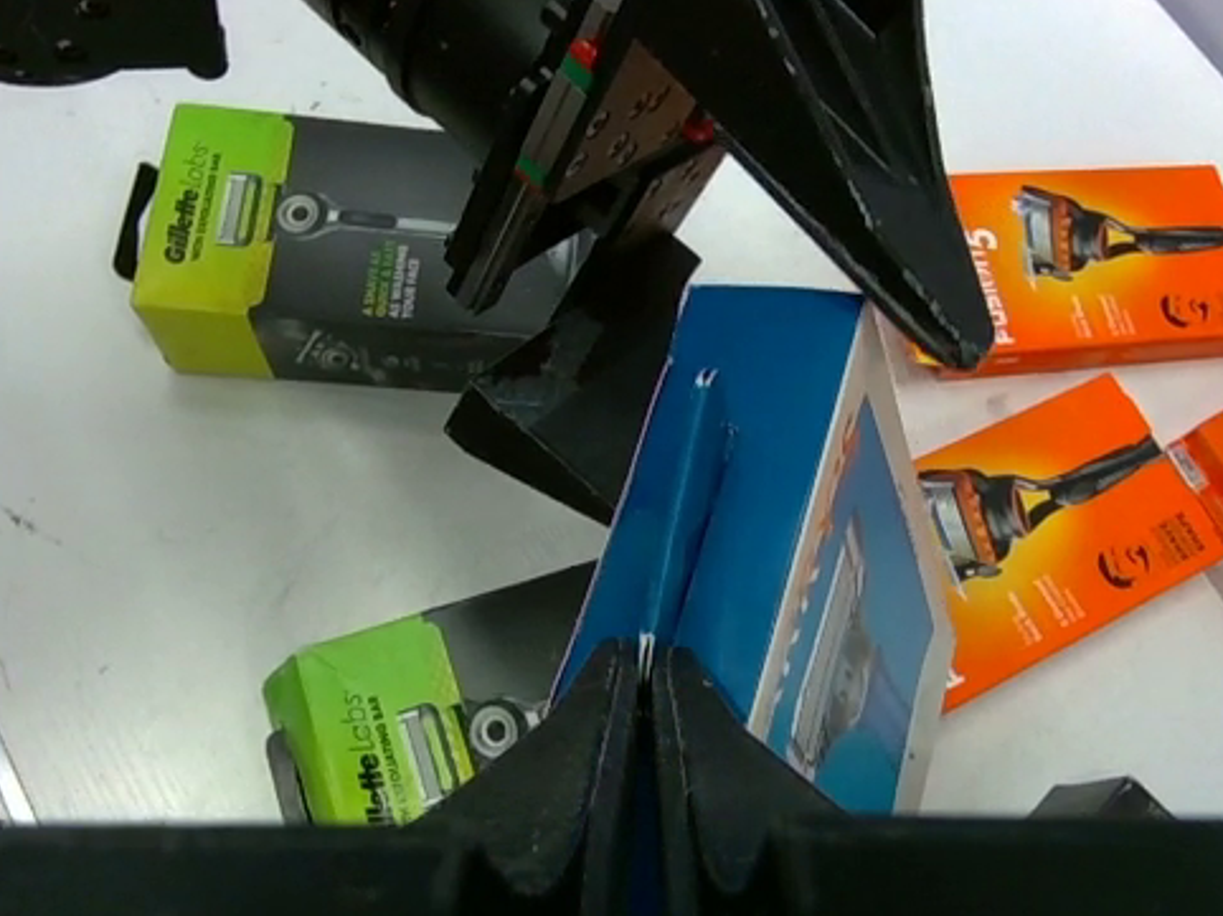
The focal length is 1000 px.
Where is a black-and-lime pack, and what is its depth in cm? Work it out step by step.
Location: (300, 232)
Edge pixels: (343, 380), (369, 125)
Size in the image = √((369 - 343)² + (380 - 125)²) = 256 px
Physical size ≈ 10.6 cm
Distance = focal length · physical size / size in the image = 1000 · 10.6 / 256 = 41.4 cm
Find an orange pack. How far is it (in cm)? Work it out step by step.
Location: (1066, 523)
Edge pixels: (977, 432), (1087, 632)
Size in the image = √((1087 - 977)² + (632 - 432)²) = 228 px
Physical size ≈ 9.7 cm
Distance = focal length · physical size / size in the image = 1000 · 9.7 / 228 = 42.5 cm
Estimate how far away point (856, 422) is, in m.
0.18
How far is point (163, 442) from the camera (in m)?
0.42
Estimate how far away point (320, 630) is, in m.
0.40
